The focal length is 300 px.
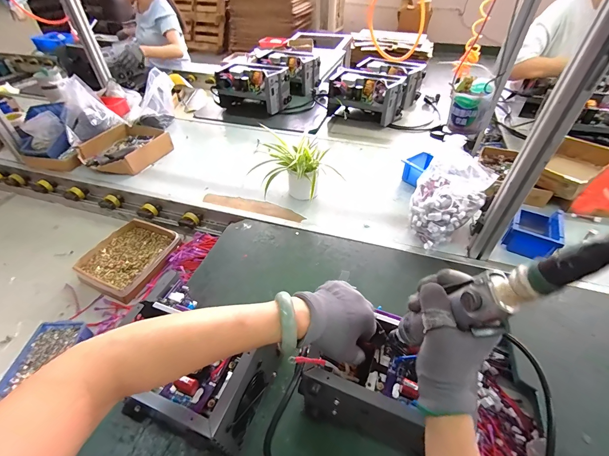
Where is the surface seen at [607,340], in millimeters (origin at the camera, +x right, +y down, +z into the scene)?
(553, 205, 538)

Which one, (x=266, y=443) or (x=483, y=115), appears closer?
(x=266, y=443)

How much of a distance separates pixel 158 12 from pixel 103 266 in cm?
162.8

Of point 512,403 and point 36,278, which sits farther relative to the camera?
point 36,278

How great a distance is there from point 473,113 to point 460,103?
25mm

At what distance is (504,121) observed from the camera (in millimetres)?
1315

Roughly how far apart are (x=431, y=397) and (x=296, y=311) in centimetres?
16.3

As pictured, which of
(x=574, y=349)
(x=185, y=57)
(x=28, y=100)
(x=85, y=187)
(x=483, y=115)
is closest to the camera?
(x=483, y=115)

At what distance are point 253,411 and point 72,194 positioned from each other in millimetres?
988

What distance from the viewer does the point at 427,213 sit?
2.277 feet

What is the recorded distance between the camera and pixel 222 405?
0.356 metres

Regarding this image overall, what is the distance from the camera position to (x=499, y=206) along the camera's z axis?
605 mm

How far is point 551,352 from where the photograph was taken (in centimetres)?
55.4

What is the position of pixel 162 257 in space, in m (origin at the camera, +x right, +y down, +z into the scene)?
(-0.381, 0.079, 0.794)

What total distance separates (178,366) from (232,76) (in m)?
1.312

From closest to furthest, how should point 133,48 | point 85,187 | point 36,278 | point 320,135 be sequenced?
point 36,278, point 85,187, point 320,135, point 133,48

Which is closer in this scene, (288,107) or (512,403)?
(512,403)

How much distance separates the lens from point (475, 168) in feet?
2.194

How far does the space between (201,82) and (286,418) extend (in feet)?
6.296

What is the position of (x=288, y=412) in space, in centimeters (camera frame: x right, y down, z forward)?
(-2.6, 30.1, 48.2)

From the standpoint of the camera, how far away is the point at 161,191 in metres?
0.965

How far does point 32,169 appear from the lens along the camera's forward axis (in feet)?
3.422

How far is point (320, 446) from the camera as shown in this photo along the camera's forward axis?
446 millimetres
